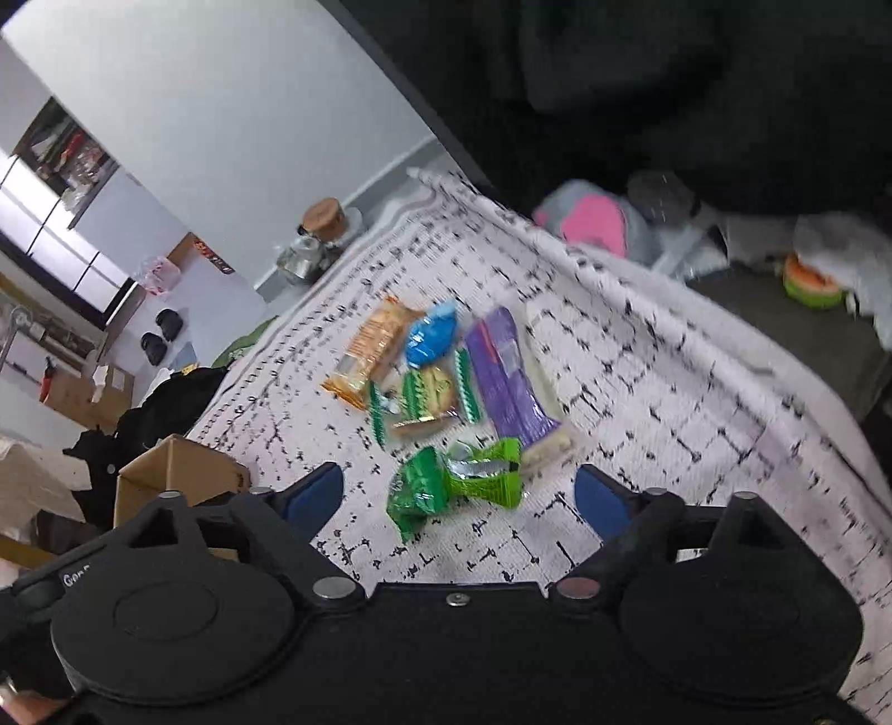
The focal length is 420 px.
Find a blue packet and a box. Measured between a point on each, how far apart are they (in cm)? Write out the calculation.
Blue packet: pixel (432, 333), depth ~ 31.8 cm
Box: pixel (193, 469), depth ~ 31.1 cm
Difference across the image ~ 24.7 cm
Depth difference = 31.8 - 31.1 = 0.7 cm
Straight-line distance = sqrt(difference across the image**2 + depth difference**2) = sqrt(24.7**2 + 0.7**2) = 24.7 cm
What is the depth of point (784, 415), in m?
0.162
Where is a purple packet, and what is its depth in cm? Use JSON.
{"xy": [515, 411], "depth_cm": 25.6}
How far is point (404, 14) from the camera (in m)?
0.243
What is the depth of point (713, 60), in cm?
15.5
